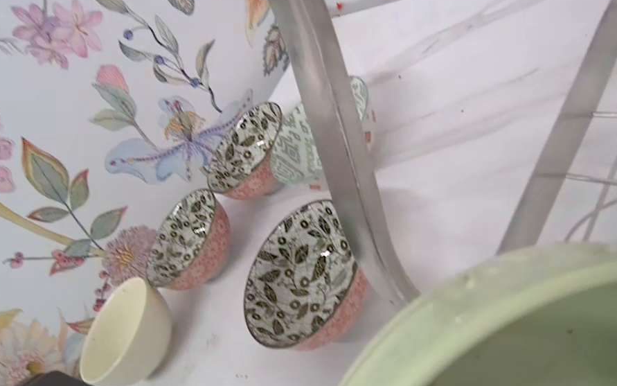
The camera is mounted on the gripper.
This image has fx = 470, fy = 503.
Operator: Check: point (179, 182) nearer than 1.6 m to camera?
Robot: yes
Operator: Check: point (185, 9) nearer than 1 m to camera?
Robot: yes
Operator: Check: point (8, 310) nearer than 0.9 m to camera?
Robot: yes
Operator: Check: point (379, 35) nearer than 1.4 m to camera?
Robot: yes
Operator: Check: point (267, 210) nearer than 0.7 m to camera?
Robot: yes
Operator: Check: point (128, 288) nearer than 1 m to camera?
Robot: yes
